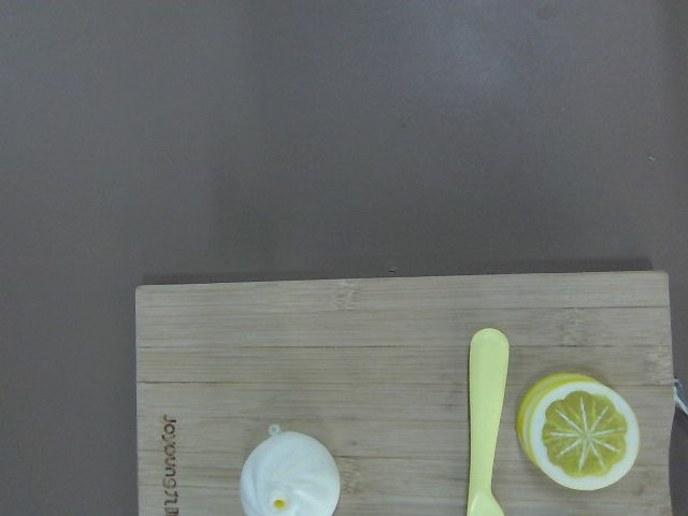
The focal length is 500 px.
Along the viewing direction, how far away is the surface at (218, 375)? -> 32.0 cm
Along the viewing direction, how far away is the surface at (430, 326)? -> 30.0 cm
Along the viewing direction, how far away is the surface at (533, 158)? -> 31.0 cm
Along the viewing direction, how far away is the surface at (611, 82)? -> 30.5 cm
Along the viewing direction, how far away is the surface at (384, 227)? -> 32.3 cm
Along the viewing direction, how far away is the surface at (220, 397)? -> 31.9 cm
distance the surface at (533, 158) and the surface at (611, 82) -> 6.5 cm
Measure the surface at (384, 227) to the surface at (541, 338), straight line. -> 11.6 cm
